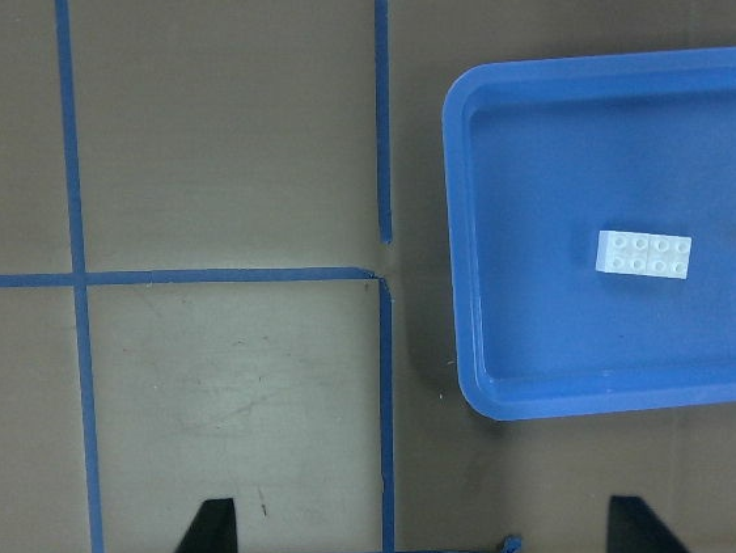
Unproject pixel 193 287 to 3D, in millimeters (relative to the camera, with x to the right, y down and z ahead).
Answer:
(-138, 9, 484)

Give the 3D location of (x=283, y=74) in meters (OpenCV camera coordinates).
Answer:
(-0.065, -0.155, 0.469)

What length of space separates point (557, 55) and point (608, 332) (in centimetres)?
22.1

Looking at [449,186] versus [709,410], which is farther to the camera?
[709,410]

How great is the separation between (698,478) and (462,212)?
303mm

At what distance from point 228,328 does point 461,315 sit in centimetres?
18.5

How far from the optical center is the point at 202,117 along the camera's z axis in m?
0.472

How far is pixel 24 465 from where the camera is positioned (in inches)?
19.53

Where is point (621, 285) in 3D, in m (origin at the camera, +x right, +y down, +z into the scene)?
(0.203, 0.007, 0.484)

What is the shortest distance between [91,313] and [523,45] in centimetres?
39.8

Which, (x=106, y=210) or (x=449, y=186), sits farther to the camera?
(x=106, y=210)

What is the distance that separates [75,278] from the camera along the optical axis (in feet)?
1.583

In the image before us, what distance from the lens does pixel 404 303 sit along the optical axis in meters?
0.486

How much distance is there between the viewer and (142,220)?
479 millimetres

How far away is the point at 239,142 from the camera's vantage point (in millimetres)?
474

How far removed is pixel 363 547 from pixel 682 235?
1.194 ft

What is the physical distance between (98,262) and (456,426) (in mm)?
314

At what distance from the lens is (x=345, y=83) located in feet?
1.542

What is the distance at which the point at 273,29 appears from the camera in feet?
1.528

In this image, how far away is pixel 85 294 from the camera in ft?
1.587
